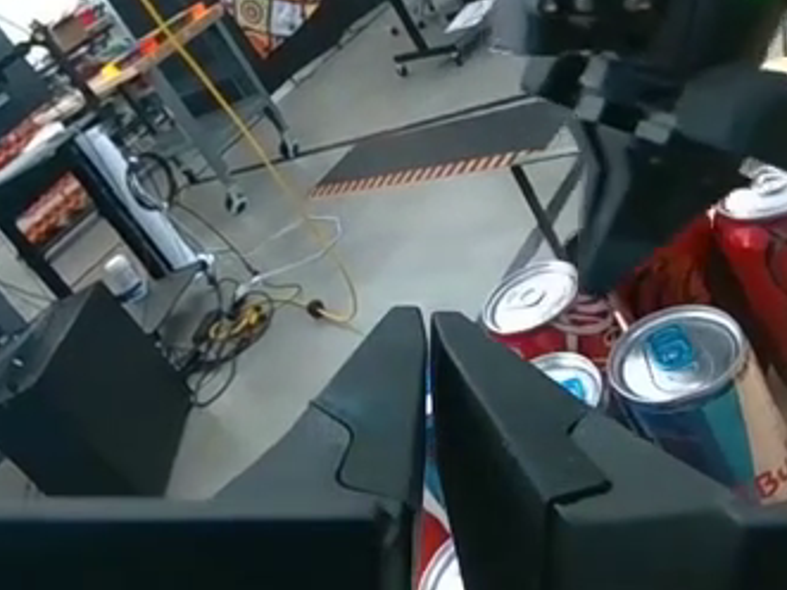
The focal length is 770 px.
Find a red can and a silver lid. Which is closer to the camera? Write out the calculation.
Red can: at (548, 319), depth ≈ 37.4 cm
Silver lid: at (678, 355), depth ≈ 29.3 cm
Comparison: 29.3 < 37.4
Closer to the camera: silver lid
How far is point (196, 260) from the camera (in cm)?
355.9
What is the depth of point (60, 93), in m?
3.327
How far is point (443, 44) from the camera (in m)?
4.582
